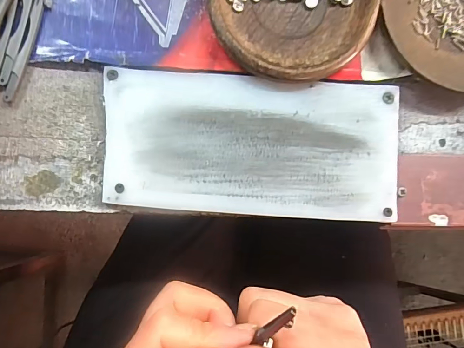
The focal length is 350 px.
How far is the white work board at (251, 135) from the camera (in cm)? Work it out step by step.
Opposite edges: (104, 137), (397, 156)
Physical size ~ 19.9 cm
Size in the image = sqrt((397 - 104)**2 + (156 - 137)**2) = 294 px
Distance = focal length * physical size / size in the image = 350 * 19.9 / 294 = 23.7 cm
